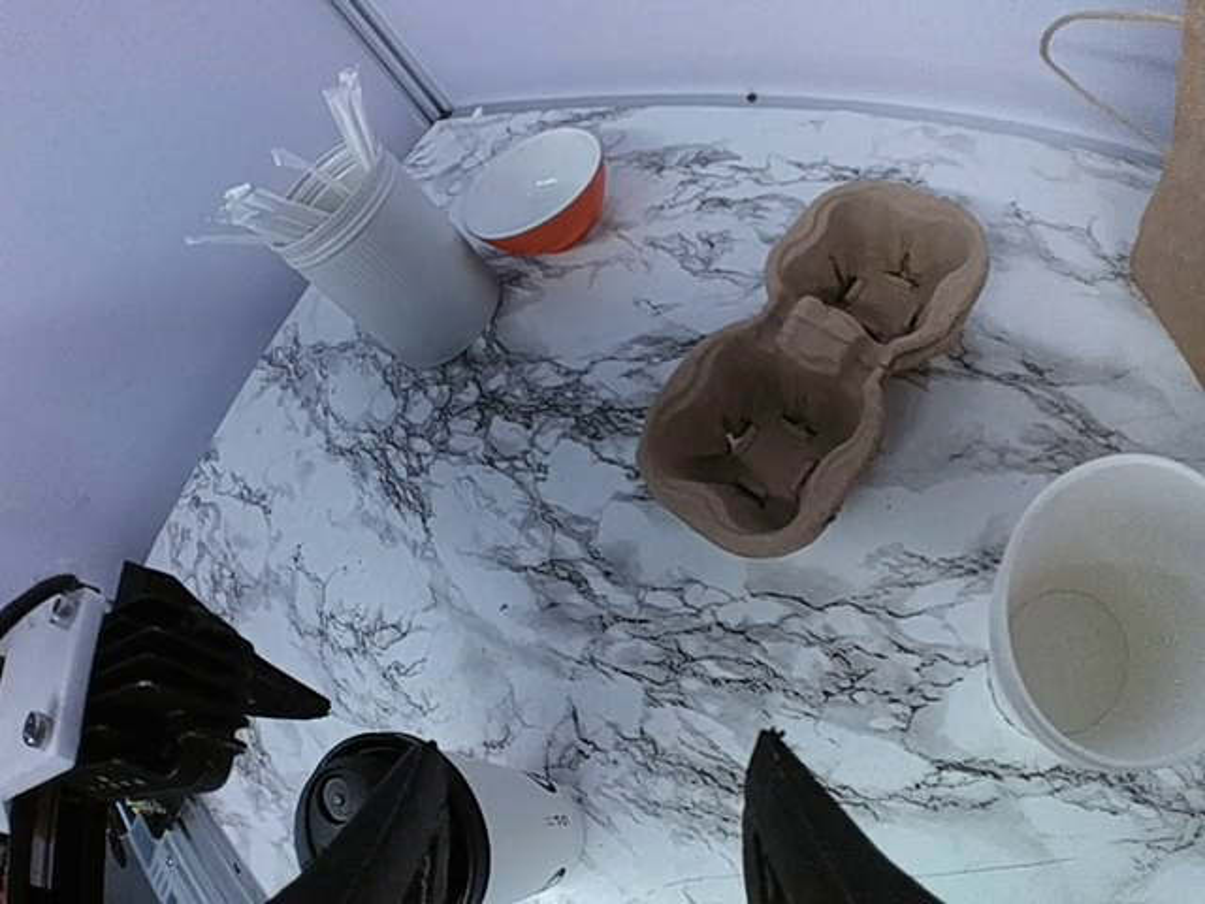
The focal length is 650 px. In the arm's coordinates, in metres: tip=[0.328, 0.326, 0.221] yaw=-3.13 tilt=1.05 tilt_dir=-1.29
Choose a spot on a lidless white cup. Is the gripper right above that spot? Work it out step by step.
Lidless white cup: pixel (1098, 597)
Where the gripper would land: (790, 777)
Error right in the image ≈ 0.152 m
Error up in the image ≈ 0.048 m
Image right, in the arm's axes = (cos(yaw), sin(yaw)) = (cos(-3.13), sin(-3.13)) = (-1.000, -0.012)
Image up, in the arm's axes = (-sin(yaw), cos(yaw)) = (0.012, -1.000)
Move = error right * image right + error up * image up = 0.152 * (-1.000, -0.012) + 0.048 * (0.012, -1.000) = (-0.151, -0.050) m
Target = tip + move = (0.328, 0.326) + (-0.151, -0.050) = (0.177, 0.276) m
Distance to move = sqrt((-0.151)^2 + (-0.050)^2) = 0.159 m
Lined up (within 0.02 m)? 0.159 >= 0.02, so no
